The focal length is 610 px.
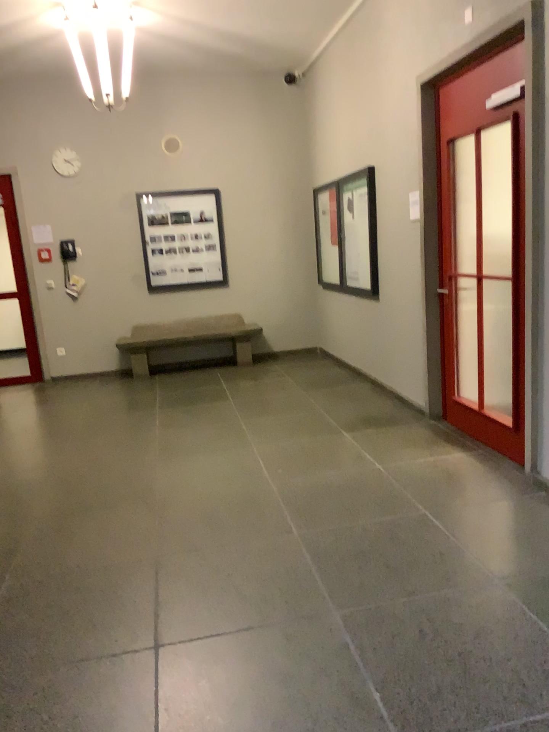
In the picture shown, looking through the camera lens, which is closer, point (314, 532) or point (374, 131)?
point (314, 532)

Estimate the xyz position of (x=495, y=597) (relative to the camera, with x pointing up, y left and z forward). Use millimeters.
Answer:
(-916, -846, 2316)

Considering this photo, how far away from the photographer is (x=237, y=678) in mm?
2016

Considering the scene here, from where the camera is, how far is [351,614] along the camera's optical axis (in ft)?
7.50

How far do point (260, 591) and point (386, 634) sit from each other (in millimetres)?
562

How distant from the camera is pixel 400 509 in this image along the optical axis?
309 cm

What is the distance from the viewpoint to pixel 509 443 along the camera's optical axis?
11.6ft

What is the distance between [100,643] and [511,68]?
3.29 m

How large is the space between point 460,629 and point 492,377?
2.02m

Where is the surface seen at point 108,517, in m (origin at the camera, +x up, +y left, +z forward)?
(-0.86, 0.89, 3.27)

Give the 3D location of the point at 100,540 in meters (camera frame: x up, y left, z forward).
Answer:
(-0.91, 0.86, 3.03)

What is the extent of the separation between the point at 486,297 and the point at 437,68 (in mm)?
1493

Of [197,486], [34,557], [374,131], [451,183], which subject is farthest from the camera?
[374,131]

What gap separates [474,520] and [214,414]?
2557 millimetres

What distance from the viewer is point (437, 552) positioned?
2666mm

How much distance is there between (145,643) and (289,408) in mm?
2890

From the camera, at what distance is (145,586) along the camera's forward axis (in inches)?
102

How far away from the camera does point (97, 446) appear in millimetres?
4438

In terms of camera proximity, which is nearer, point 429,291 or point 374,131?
point 429,291

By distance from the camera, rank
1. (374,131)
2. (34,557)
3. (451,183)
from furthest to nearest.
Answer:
(374,131) > (451,183) > (34,557)

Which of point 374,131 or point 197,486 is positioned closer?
point 197,486

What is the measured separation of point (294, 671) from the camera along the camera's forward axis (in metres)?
2.02

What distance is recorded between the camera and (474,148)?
3834 millimetres
